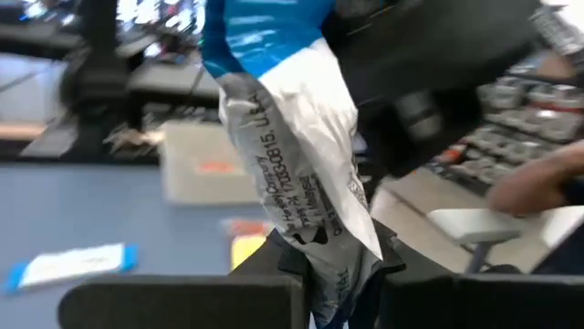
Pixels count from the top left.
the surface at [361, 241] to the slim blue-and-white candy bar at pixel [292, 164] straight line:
2.2cm
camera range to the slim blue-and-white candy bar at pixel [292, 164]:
6.0cm
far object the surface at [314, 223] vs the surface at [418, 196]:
The surface at [418, 196]
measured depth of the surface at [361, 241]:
6.3cm
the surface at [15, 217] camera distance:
32.6cm
